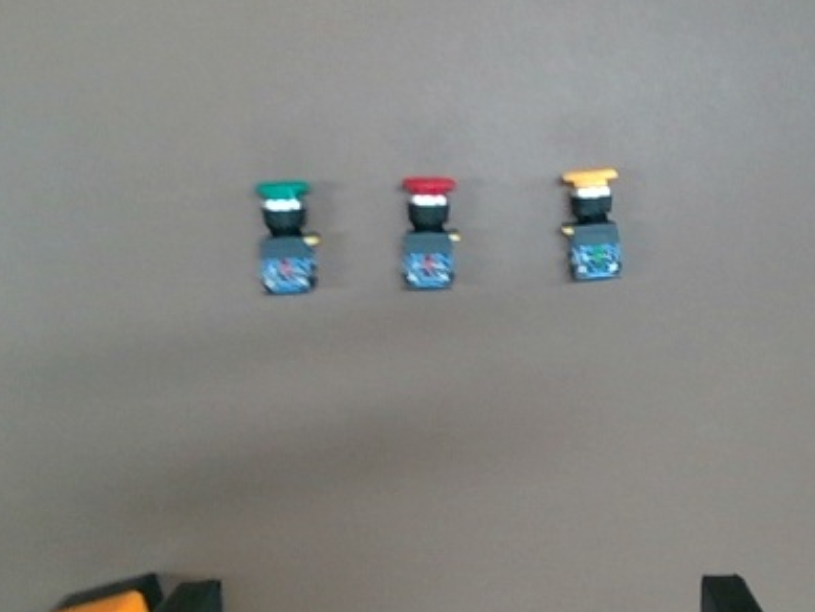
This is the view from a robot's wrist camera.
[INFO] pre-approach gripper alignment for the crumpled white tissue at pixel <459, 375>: not visible
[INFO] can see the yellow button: YES
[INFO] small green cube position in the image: not in view
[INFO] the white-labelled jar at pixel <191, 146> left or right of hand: not in view
